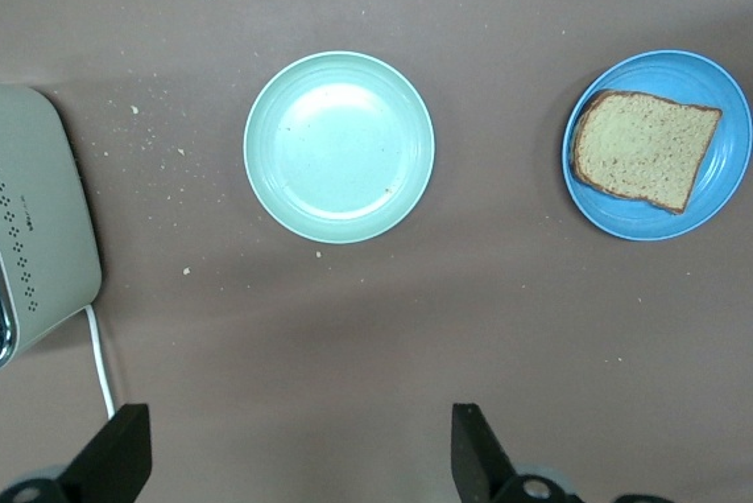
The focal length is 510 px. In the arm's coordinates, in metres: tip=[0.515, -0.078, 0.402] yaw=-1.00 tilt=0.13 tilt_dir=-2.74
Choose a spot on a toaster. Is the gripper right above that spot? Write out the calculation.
Toaster: pixel (4, 260)
Spot straight below the gripper: (333, 198)
Gap right in the picture ~ -0.257 m
Gap up in the picture ~ -0.016 m
Picture right, in the arm's axes = (cos(yaw), sin(yaw)) = (cos(-1.00), sin(-1.00)) = (0.540, -0.841)
Picture up, in the arm's axes = (-sin(yaw), cos(yaw)) = (0.841, 0.540)
Move = gap right * picture right + gap up * picture up = -0.257 * (0.540, -0.841) + (-0.016) * (0.841, 0.540) = (-0.152, 0.207) m
Target = tip + move = (0.515, -0.078) + (-0.152, 0.207) = (0.363, 0.129) m
Length of the move = sqrt((-0.152)**2 + 0.207**2) = 0.257 m
Lined up (within 0.02 m)? 0.257 >= 0.02, so no
